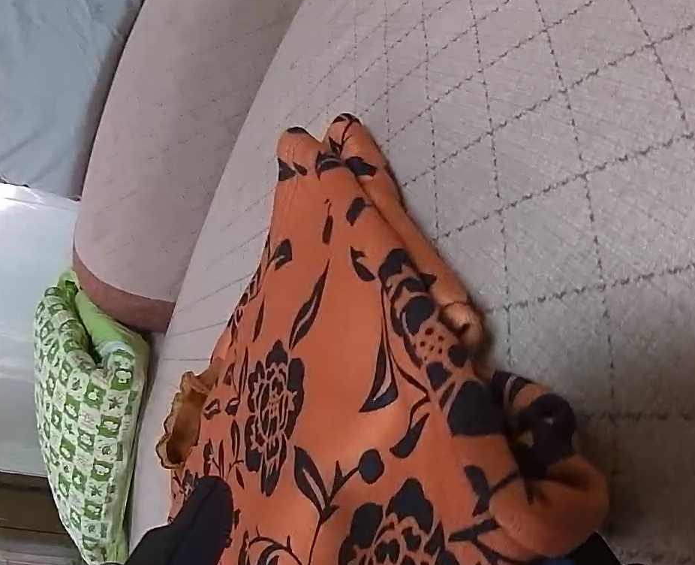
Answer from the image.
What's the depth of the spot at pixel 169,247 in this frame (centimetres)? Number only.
70.7

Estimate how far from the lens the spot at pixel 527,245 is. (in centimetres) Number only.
13.7

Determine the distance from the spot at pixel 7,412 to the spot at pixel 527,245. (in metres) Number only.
1.496

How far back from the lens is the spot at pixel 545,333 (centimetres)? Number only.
12.3

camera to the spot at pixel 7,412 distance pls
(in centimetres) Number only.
108.1

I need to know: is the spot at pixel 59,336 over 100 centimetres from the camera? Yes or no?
No

